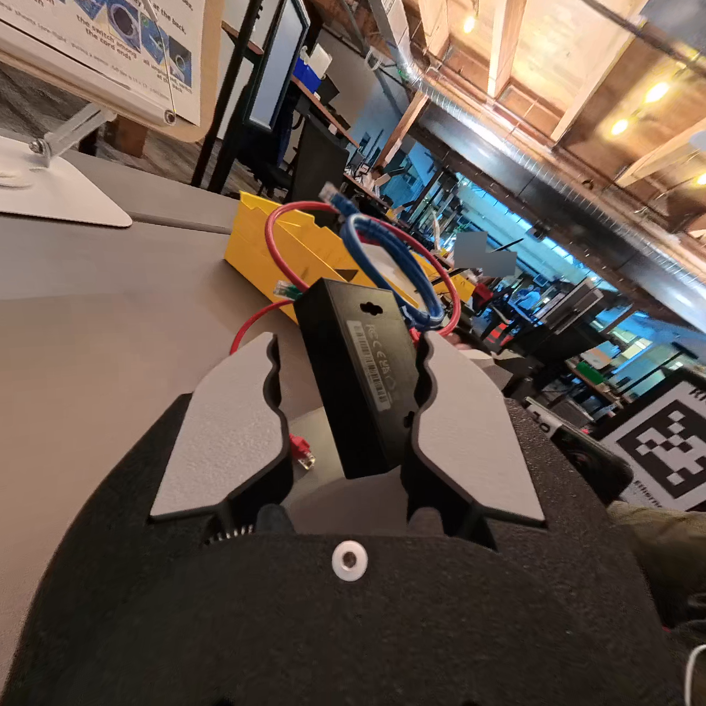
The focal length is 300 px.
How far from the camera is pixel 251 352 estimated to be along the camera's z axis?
0.109 meters

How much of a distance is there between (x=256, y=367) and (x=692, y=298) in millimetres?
7271

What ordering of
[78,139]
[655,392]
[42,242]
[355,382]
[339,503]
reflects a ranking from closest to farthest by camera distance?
[355,382], [339,503], [42,242], [78,139], [655,392]

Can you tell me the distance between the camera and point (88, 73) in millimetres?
241

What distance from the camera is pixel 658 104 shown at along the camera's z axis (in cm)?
329.9

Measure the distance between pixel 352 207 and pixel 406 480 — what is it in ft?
0.470

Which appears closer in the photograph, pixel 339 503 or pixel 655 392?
pixel 339 503

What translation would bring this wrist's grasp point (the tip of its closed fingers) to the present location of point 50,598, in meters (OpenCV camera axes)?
(-0.047, 0.048, -0.096)

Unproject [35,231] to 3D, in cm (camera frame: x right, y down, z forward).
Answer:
(-29.7, -11.3, 27.6)

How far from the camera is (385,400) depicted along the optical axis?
119 millimetres

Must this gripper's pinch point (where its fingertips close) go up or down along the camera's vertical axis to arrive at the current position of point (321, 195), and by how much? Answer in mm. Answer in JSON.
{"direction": "up", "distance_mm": 71}

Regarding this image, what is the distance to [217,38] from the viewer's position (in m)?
0.340

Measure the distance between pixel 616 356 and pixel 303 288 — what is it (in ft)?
21.459

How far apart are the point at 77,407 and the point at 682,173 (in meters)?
6.232

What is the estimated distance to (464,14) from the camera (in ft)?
13.872

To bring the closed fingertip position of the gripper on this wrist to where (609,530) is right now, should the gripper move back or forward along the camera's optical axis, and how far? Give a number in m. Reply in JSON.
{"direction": "back", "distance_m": 0.085}

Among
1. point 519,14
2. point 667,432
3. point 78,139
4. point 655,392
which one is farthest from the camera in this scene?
point 519,14

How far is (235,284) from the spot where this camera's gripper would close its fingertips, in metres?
0.337

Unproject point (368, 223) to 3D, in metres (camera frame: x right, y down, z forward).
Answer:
(0.009, -0.073, 0.168)

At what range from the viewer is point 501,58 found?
3.952 meters

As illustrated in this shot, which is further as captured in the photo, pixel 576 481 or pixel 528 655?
pixel 576 481

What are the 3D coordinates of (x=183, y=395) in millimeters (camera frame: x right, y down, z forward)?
(-51, 13, 89)

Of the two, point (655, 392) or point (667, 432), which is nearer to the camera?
point (667, 432)

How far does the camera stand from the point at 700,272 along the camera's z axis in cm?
431.1

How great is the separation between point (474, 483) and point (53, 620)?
7.7 centimetres

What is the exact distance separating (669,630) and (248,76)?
561.8cm

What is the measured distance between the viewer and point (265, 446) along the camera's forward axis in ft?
0.241
